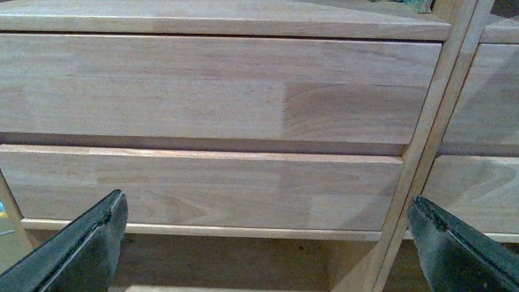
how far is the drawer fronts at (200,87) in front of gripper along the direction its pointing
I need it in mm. 306 millimeters
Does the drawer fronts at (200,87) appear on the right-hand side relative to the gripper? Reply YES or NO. NO
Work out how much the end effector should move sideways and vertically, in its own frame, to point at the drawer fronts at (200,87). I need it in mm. 47 millimeters left / 93 millimeters down
